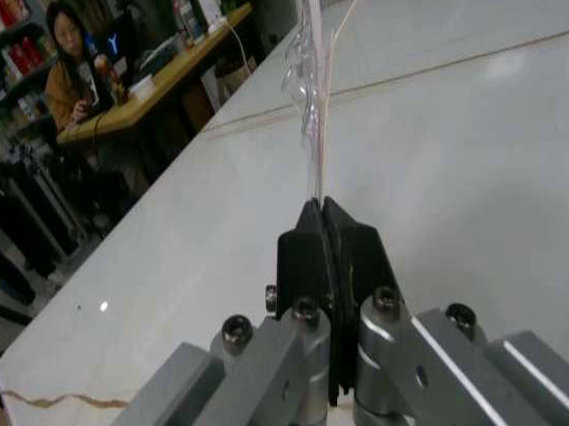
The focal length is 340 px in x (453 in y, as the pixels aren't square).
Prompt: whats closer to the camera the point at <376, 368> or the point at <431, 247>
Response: the point at <376, 368>

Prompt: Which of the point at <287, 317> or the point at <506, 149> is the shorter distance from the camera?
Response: the point at <287, 317>

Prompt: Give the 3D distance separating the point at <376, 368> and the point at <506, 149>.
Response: 241 mm

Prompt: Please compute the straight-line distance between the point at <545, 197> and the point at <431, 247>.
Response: 75 mm

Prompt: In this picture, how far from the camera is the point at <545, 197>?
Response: 217 mm

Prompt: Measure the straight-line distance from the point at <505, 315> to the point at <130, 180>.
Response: 2210 mm

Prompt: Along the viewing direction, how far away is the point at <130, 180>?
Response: 2100 mm

